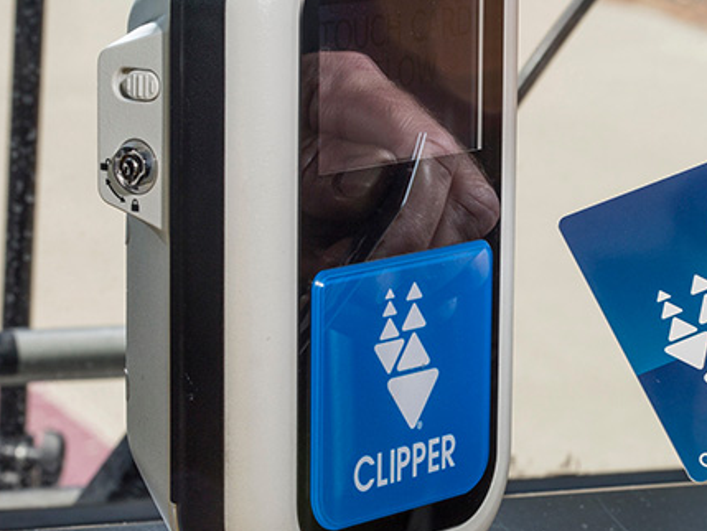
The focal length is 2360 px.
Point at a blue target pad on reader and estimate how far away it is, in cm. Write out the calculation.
Position in the image: (399, 383)
Edge pixels: (363, 521), (432, 251)
Span in the image = √((432 − 363)² + (521 − 251)²) = 279 px
Real span ≈ 7.3 cm
Depth = focal length × real span / span in the image = 2360 × 7.3 / 279 = 61.7 cm
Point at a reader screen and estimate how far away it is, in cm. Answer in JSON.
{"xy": [396, 241], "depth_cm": 60.9}
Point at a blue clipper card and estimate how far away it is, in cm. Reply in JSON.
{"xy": [702, 325], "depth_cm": 75.4}
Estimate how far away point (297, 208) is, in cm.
58.2
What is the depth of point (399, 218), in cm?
61.0
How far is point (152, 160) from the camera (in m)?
0.59
